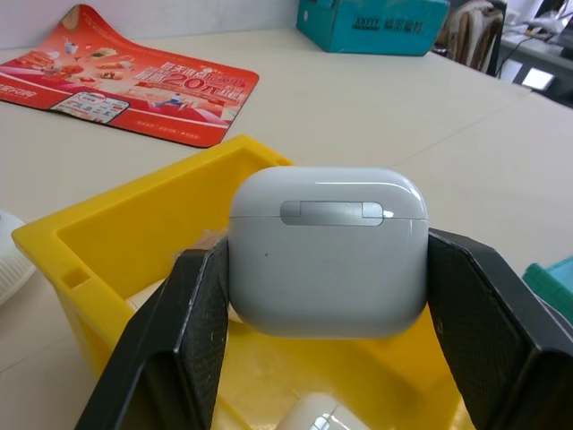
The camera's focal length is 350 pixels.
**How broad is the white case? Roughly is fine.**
0.05 m

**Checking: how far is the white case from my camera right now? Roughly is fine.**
0.09 m

